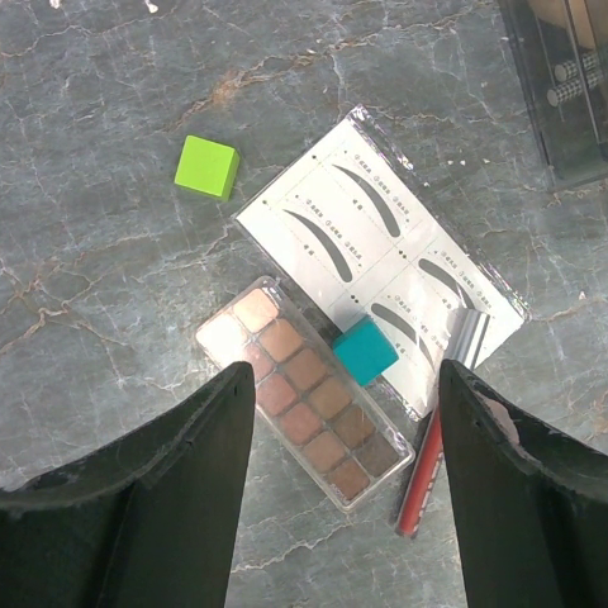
Operator: Pushing the green cube at [207, 170] from its left side in the image, would it travel toward the edge or the middle of the photo?
Robot: the middle
Operator: Tapping the green cube at [207, 170] on its left edge sends it which way, toward the centre or away from the centre of the image?
Robot: toward the centre
Operator: With y measured upward from the image's bottom edge, which of the green cube at [207, 170] or the teal cube at [364, 348] comes first when sorting by y descending?
Robot: the green cube
